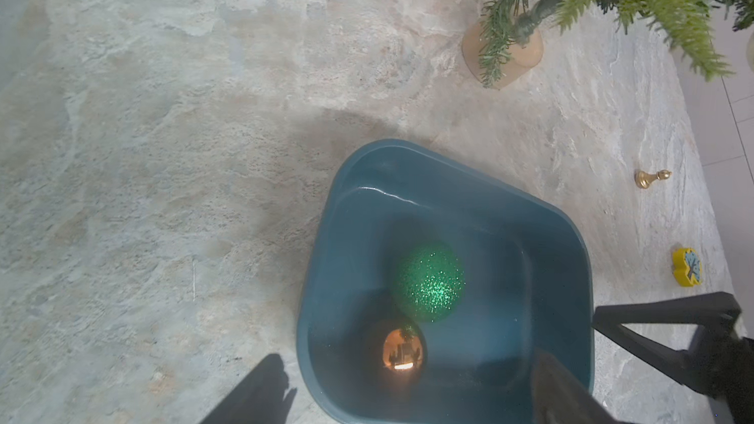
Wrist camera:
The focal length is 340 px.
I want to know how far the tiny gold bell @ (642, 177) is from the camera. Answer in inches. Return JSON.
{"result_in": 19}
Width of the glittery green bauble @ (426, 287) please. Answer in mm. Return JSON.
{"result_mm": 48}
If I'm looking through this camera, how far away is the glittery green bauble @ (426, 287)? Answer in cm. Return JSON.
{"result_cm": 23}
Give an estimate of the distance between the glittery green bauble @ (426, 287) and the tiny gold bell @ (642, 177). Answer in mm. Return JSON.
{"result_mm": 417}
